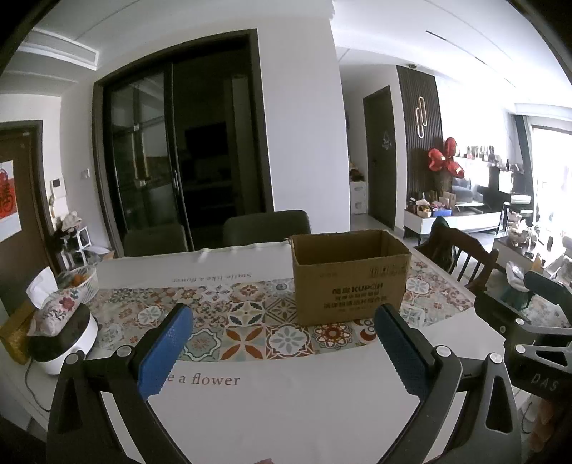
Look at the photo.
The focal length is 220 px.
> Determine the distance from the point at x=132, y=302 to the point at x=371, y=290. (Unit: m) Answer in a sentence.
In the real scene, the point at x=132, y=302 and the point at x=371, y=290 are separated by 0.66 m, point to point.
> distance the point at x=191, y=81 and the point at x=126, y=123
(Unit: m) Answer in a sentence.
The distance of the point at x=191, y=81 from the point at x=126, y=123 is about 0.68 m.
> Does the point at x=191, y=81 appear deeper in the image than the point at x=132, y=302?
yes
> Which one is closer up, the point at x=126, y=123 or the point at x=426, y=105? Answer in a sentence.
In the comparison between the point at x=126, y=123 and the point at x=426, y=105, the closer to the camera is the point at x=126, y=123.
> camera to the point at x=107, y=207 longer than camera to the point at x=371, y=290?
yes
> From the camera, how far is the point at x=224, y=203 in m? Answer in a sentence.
The camera is separated from the point at x=224, y=203 by 1.78 m.
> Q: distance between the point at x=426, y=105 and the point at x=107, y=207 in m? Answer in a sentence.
The vector from the point at x=426, y=105 to the point at x=107, y=207 has a length of 3.78 m.
